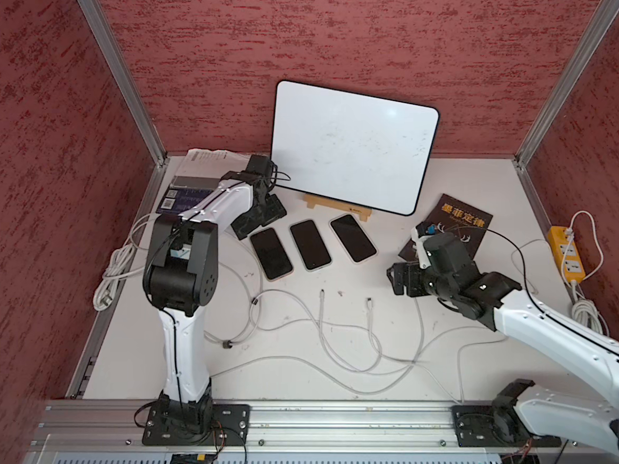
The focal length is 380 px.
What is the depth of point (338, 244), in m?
1.019
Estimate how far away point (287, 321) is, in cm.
88.8
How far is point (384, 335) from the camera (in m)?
0.868
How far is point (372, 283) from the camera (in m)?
0.971
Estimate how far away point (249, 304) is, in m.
0.907
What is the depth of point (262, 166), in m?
0.840
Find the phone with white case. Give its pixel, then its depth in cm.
(313, 253), 99.5 cm
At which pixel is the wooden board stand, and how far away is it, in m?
(313, 200), 1.070 m
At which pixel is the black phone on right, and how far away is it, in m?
(356, 243), 1.013 m
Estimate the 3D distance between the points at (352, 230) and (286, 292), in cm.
24.8
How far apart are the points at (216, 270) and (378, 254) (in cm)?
51.9
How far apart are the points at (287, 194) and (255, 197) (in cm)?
32.3
